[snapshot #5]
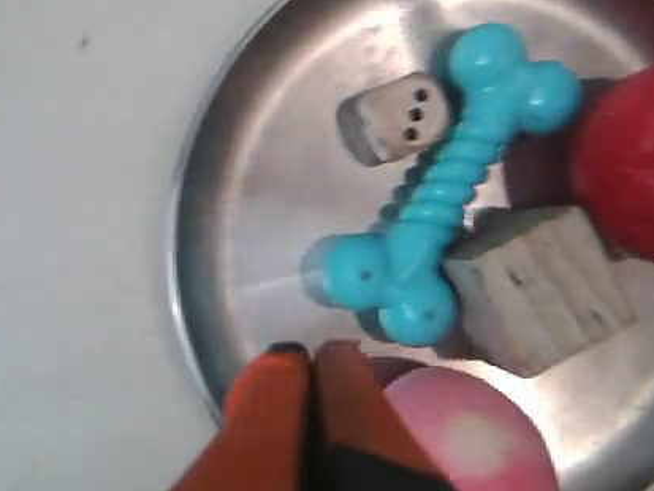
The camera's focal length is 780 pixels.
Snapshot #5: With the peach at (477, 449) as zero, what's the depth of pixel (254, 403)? That's about -17.4 cm.
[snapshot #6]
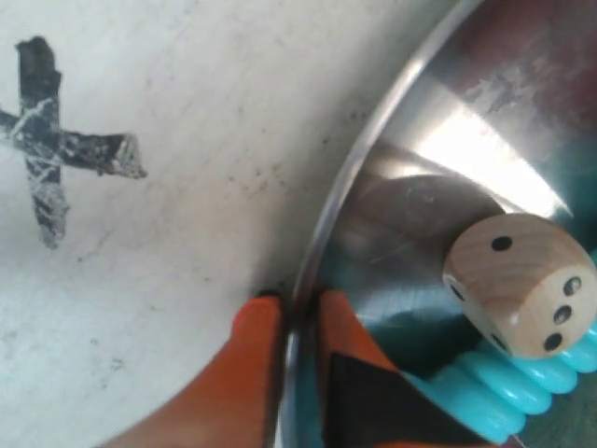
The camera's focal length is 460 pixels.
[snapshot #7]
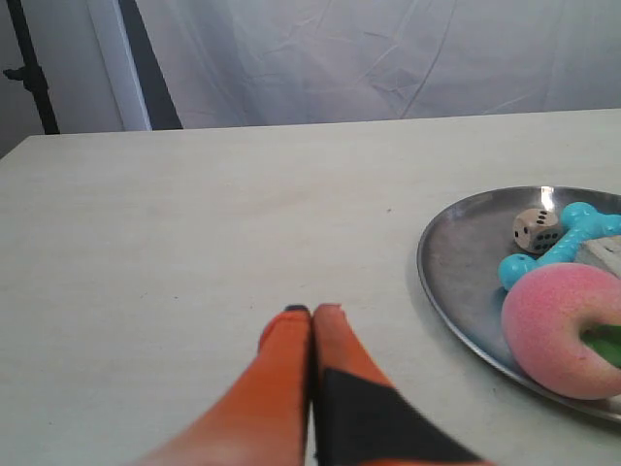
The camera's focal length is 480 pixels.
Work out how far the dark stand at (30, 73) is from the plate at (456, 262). roughly 68.2 cm
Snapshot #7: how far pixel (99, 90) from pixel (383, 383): Close to 81.4 cm.
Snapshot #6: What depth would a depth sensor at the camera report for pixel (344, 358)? Pixel (344, 358) sits about 8.4 cm away.
